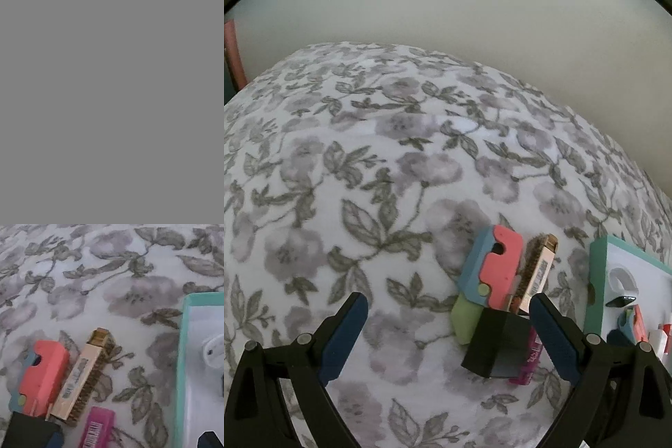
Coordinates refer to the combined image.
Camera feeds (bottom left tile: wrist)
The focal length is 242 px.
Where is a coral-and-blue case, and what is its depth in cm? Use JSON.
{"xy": [42, 381], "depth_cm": 18.8}
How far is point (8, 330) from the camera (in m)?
0.264
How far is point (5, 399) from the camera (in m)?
0.217
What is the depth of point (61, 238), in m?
0.345
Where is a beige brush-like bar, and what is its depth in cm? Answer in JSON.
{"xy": [83, 382], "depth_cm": 18.0}
